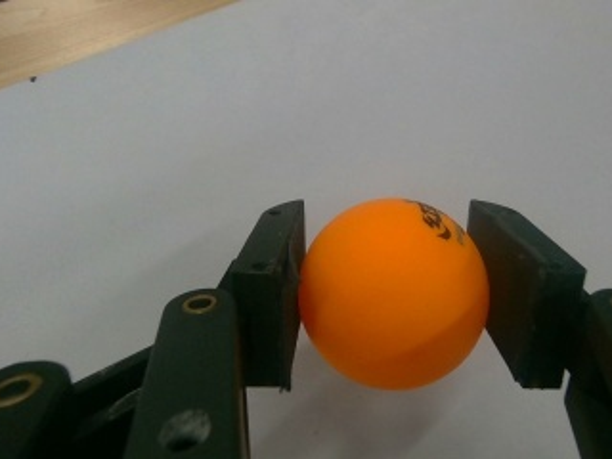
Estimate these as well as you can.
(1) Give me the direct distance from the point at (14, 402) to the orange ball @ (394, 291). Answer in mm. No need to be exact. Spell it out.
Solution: Fifty-six millimetres.
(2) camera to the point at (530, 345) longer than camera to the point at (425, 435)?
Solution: No.
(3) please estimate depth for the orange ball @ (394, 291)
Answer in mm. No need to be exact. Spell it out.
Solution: Seventy-one millimetres.
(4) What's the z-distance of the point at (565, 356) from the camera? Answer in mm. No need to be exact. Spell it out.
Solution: Seventy-one millimetres.
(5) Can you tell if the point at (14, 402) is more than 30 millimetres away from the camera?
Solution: Yes.
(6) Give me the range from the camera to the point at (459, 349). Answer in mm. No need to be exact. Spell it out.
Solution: Seventy-four millimetres.
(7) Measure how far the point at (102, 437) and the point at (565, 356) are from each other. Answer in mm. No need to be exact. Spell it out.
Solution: Seventy-seven millimetres.
